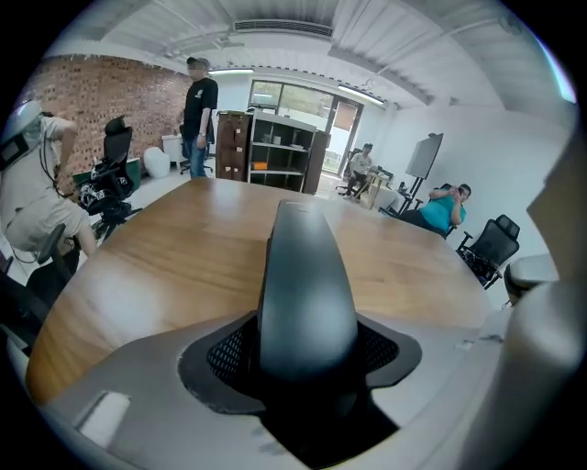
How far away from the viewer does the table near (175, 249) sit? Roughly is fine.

Somewhere near 13 cm.

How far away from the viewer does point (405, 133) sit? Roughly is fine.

Somewhere near 207 cm.

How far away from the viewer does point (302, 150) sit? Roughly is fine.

Somewhere near 136 cm.

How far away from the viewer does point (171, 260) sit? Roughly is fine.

Somewhere near 12 cm.

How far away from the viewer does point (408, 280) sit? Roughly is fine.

Somewhere near 17 cm.

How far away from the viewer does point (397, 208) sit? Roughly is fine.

Somewhere near 235 cm.

